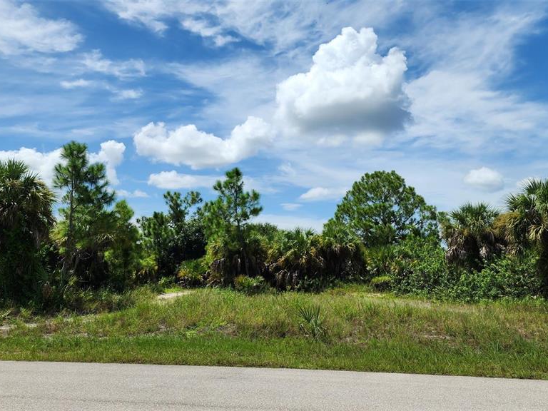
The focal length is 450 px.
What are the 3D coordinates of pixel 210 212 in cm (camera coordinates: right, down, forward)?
(-382, 41, 2746)

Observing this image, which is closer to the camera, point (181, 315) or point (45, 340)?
point (45, 340)

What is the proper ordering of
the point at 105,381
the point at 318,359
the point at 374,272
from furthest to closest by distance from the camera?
the point at 374,272 → the point at 318,359 → the point at 105,381

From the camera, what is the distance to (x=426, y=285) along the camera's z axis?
2318cm

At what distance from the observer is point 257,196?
27.3 m

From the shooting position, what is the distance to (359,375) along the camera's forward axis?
7.64 m

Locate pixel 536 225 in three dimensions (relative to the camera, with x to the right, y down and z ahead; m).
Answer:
(9.68, 0.73, 16.64)

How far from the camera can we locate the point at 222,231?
26.7 m

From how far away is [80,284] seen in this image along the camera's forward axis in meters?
24.1

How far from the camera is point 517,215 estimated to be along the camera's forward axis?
17114 millimetres

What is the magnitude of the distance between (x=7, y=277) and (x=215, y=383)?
1490 cm

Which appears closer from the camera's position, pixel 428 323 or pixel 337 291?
pixel 428 323

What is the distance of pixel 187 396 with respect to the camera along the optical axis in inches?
243

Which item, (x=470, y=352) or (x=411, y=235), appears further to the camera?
(x=411, y=235)

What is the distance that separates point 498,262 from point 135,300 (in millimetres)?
16105

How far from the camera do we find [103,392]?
6272mm

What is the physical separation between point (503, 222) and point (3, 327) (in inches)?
704

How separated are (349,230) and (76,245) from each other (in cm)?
2278

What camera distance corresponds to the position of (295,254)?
26023 millimetres

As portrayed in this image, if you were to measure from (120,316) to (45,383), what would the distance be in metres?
7.39

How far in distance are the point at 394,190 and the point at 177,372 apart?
3574cm

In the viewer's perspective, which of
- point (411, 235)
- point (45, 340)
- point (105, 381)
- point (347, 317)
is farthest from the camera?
point (411, 235)

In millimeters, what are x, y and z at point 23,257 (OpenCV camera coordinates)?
(-10136, 2129, 18455)
